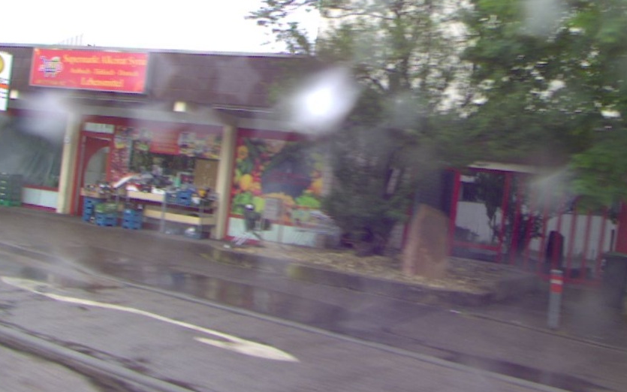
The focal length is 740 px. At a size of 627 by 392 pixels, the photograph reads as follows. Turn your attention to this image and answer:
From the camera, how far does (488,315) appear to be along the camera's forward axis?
1114 cm

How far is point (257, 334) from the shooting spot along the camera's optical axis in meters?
8.56

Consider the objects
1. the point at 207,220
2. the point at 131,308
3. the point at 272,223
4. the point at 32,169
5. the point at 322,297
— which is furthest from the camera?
the point at 32,169

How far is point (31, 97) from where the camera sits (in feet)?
62.6

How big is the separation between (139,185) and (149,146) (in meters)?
1.36

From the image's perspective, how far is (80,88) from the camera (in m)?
17.5

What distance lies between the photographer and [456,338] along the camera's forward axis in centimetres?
943

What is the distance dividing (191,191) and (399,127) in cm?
704

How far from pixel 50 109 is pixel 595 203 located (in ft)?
49.8

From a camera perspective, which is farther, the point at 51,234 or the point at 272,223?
the point at 272,223

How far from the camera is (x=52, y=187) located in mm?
21164

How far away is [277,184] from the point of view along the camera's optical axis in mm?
17765

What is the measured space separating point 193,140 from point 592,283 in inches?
430

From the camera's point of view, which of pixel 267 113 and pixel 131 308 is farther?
pixel 267 113

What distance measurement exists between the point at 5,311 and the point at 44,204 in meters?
13.8

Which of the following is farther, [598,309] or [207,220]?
[207,220]

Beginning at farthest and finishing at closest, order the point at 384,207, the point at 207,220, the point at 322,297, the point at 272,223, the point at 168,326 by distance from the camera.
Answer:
the point at 207,220 > the point at 272,223 > the point at 384,207 > the point at 322,297 > the point at 168,326

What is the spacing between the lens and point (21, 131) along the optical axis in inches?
861

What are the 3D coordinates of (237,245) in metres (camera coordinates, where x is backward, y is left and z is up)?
(-17.04, 1.74, -1.11)

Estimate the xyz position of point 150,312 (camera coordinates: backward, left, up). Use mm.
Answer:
(-9116, 1989, -1372)

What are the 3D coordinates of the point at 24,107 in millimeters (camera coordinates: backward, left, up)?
(-21804, 8321, 2434)

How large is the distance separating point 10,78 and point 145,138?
406cm

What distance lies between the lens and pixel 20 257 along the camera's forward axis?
1245 centimetres
